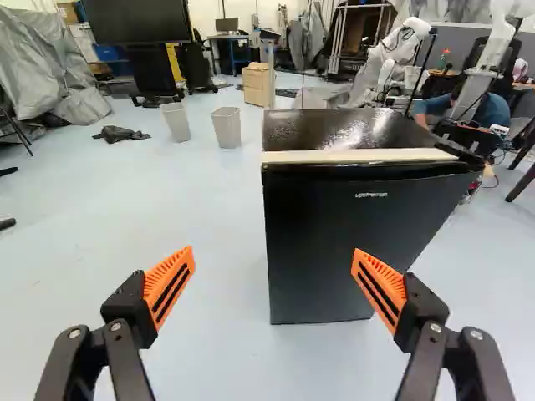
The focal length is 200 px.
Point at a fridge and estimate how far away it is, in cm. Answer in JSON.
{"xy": [322, 130], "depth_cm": 55.0}
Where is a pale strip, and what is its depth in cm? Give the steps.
Pixel: (359, 155)
Edges: (261, 158), (450, 154)
Apparent size = sqrt((450 - 261)**2 + (158 - 154)**2) = 189 px
Physical size ~ 42.2 cm
Distance = focal length * physical size / apparent size = 200 * 42.2 / 189 = 44.7 cm
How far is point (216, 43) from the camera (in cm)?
577.6
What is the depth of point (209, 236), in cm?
130.4
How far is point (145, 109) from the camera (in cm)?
360.3
